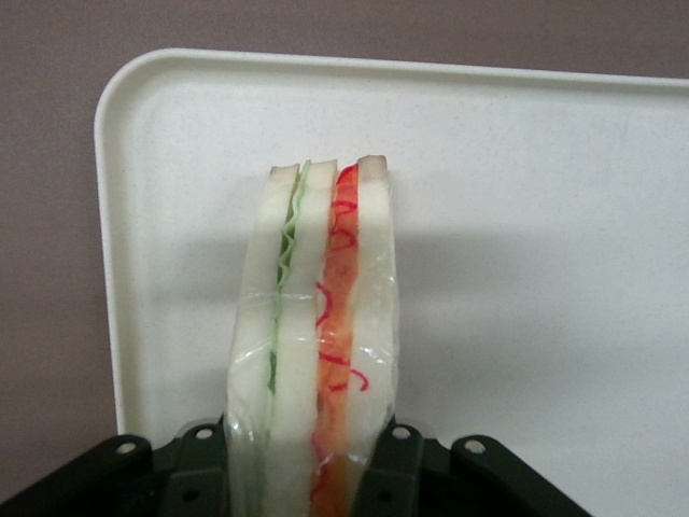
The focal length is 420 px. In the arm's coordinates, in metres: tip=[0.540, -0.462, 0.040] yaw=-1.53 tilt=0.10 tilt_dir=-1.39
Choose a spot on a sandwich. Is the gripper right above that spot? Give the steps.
Sandwich: pixel (319, 333)
Going straight down, the gripper lands at: (316, 397)
Offset right in the image ≈ 0.001 m
Offset up in the image ≈ 0.040 m
Image right, in the arm's axes = (cos(yaw), sin(yaw)) = (cos(-1.53), sin(-1.53)) = (0.041, -0.999)
Image up, in the arm's axes = (-sin(yaw), cos(yaw)) = (0.999, 0.041)
Move = offset right × image right + offset up × image up = 0.001 × (0.041, -0.999) + 0.040 × (0.999, 0.041) = (0.040, 0.001) m
Target = tip + move = (0.540, -0.462) + (0.040, 0.001) = (0.580, -0.461) m
Distance to move = √(0.040² + 0.001²) = 0.040 m
Lined up (within 0.02 m)? 0.040 ≥ 0.02, so no
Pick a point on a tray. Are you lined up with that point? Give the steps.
Tray: pixel (537, 215)
Going straight down, the gripper lands at: (316, 397)
Offset right in the image ≈ 0.110 m
Offset up in the image ≈ 0.068 m
Image right, in the arm's axes = (cos(yaw), sin(yaw)) = (cos(-1.53), sin(-1.53)) = (0.041, -0.999)
Image up, in the arm's axes = (-sin(yaw), cos(yaw)) = (0.999, 0.041)
Move = offset right × image right + offset up × image up = 0.110 × (0.041, -0.999) + 0.068 × (0.999, 0.041) = (0.072, -0.107) m
Target = tip + move = (0.540, -0.462) + (0.072, -0.107) = (0.612, -0.569) m
Distance to move = √(0.072² + (-0.107)²) = 0.129 m
Lined up (within 0.02 m)? 0.129 ≥ 0.02, so no
